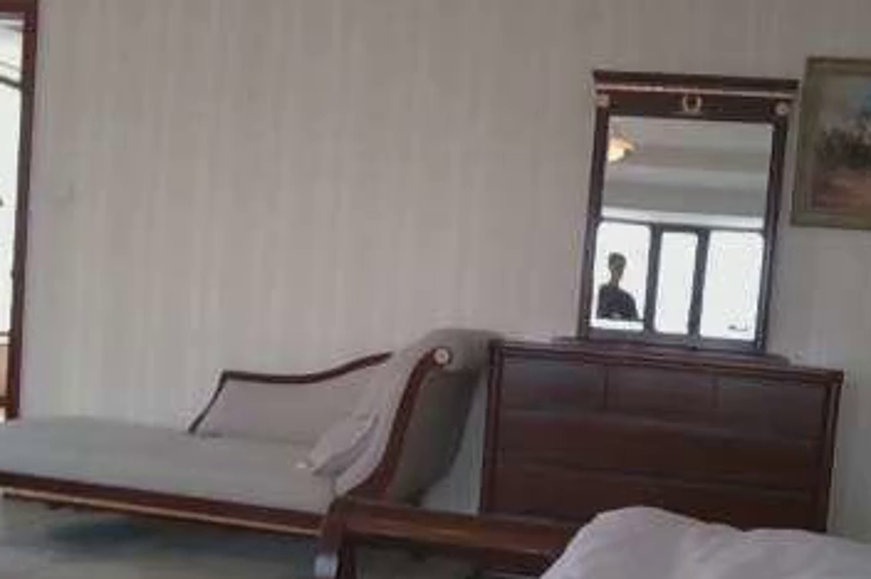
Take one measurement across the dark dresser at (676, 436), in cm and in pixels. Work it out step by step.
Actual span ~ 111.5 cm
Opposite edges: (489, 424), (832, 447)
Span in the image = sqrt((832 - 489)**2 + (447 - 424)**2) = 344 px
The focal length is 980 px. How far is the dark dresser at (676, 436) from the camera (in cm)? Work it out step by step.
Distance = focal length * actual span / span in the image = 980 * 111.5 / 344 = 317.6 cm
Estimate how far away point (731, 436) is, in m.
3.14
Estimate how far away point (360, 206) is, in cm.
375.1
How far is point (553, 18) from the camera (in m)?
3.60
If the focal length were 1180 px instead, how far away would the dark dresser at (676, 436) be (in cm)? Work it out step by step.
Distance = focal length * actual span / span in the image = 1180 * 111.5 / 344 = 382.5 cm
